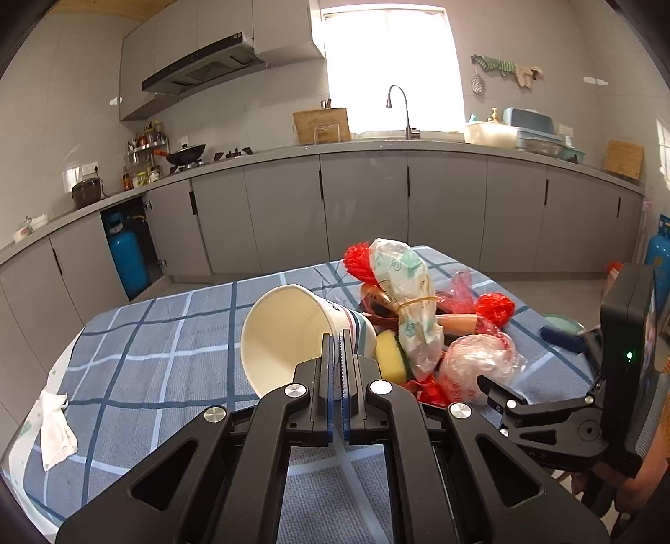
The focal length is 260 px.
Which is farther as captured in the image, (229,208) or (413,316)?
(229,208)

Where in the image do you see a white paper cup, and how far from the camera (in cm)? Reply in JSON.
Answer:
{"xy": [289, 335], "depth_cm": 16.3}

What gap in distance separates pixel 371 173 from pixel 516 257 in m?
0.964

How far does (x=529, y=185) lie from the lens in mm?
1023

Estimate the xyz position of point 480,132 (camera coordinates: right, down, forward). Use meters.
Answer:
(0.759, -0.731, 1.019)

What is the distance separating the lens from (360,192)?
123.2 cm

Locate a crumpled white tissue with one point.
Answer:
(55, 426)

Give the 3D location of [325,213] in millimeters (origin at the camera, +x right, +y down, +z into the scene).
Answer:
(-33, -315, 1312)

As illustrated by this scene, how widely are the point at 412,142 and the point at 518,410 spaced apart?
1.215 metres

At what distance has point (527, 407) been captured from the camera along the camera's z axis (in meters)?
0.117

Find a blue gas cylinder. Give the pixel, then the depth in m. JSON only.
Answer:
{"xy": [125, 259], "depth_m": 1.355}

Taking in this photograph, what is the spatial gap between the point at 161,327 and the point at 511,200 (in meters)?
1.525

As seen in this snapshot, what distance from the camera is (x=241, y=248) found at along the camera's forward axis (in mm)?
1490

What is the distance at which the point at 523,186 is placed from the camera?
3.397ft

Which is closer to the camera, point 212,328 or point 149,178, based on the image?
point 212,328

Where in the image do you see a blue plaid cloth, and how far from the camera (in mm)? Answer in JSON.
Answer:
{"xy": [168, 359], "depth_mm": 327}

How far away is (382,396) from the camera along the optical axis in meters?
0.073

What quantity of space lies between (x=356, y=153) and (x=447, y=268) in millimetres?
857

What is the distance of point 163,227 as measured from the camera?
4.930ft

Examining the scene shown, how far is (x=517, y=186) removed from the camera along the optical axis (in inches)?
41.21

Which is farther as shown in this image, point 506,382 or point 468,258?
point 468,258
